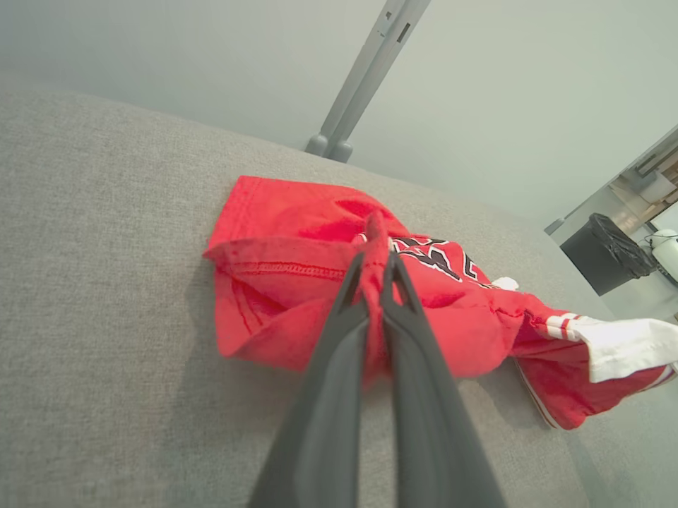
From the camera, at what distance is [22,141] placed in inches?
9.64

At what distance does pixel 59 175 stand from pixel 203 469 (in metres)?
0.21

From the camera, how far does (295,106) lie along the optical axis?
65.6cm

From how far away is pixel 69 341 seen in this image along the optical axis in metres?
0.18

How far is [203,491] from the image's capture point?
0.17m

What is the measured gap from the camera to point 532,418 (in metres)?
0.30

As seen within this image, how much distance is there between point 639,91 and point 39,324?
1233mm

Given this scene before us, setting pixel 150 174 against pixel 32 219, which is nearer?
pixel 32 219

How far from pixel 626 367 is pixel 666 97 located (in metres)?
1.08

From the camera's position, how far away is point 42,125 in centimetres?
26.3

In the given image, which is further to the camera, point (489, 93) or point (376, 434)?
point (489, 93)

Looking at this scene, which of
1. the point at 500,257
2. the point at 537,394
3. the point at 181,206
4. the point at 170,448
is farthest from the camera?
the point at 500,257

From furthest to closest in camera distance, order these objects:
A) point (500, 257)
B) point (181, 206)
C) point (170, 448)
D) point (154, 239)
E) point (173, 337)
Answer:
1. point (500, 257)
2. point (181, 206)
3. point (154, 239)
4. point (173, 337)
5. point (170, 448)

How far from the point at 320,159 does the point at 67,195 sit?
0.886ft

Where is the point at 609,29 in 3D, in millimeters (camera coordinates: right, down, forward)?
(583, -485, 665)

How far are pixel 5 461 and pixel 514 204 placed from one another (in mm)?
1217

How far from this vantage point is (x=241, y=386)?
0.21 metres

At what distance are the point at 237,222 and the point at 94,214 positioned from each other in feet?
0.30

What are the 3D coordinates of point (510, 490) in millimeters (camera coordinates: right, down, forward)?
(129, 178, 250)

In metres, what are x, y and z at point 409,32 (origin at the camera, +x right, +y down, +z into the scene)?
(0.126, -0.400, 0.596)

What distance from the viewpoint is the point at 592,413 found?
27.7cm

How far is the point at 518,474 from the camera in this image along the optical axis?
26.1 centimetres

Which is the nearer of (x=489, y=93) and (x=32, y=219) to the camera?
(x=32, y=219)
